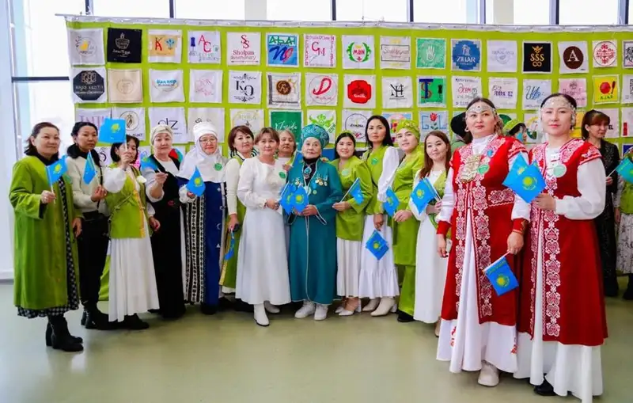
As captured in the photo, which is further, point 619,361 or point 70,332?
point 70,332

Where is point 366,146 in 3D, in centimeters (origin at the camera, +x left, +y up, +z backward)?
(-50, 54, -507)

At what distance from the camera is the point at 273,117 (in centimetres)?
505

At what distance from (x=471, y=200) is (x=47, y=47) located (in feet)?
16.4

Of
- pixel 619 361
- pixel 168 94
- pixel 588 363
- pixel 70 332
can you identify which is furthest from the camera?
pixel 168 94

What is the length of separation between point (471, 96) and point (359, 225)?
6.95 feet

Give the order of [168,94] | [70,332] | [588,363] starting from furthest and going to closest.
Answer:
[168,94]
[70,332]
[588,363]

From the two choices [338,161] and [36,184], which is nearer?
[36,184]

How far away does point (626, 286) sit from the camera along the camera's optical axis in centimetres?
512

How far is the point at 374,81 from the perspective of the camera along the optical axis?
5.13 m

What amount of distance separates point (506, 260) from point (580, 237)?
356mm

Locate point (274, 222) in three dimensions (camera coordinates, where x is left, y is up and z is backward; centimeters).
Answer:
(32, -16, -389)

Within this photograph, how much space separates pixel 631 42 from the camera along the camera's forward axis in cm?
534

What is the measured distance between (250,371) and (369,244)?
4.71ft

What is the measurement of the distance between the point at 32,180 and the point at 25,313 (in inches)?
33.4

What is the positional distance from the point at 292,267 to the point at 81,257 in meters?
1.54

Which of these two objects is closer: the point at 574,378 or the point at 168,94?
the point at 574,378

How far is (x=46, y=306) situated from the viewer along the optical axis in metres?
3.22

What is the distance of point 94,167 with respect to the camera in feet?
11.4

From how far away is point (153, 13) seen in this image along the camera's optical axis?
5668 mm

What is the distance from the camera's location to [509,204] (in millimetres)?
2662

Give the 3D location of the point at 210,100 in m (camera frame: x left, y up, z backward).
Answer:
(1.03, 0.98, -4.97)

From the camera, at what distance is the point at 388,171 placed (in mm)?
3959
